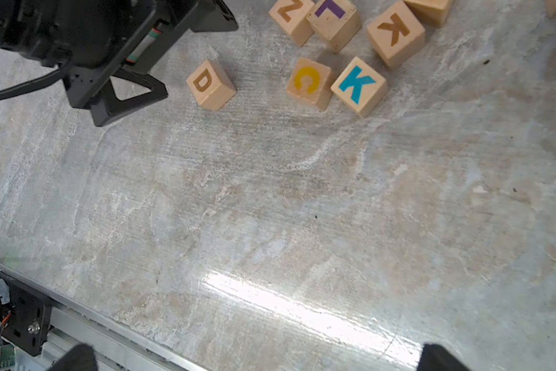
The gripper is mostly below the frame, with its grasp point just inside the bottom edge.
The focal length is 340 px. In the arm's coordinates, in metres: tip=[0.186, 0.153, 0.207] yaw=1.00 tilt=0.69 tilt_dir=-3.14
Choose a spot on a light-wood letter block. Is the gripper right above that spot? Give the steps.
Light-wood letter block: at (397, 32)
Spot straight below the gripper: (365, 260)
Offset right in the picture: about 0.031 m
Offset up in the picture: about 0.158 m
Picture right, in the arm's axes = (cos(yaw), sin(yaw)) = (cos(1.00), sin(1.00)) = (0.540, 0.841)
Picture up, in the arm's axes = (-sin(yaw), cos(yaw)) = (-0.841, 0.540)
Move = offset right * picture right + offset up * picture up = 0.031 * (0.540, 0.841) + 0.158 * (-0.841, 0.540) = (-0.116, 0.111) m
New position = tip + move = (0.186, 0.153) + (-0.116, 0.111) = (0.070, 0.264) m
Distance to move = sqrt((-0.116)^2 + 0.111^2) = 0.161 m
Lined up (within 0.02 m)? 0.161 >= 0.02, so no
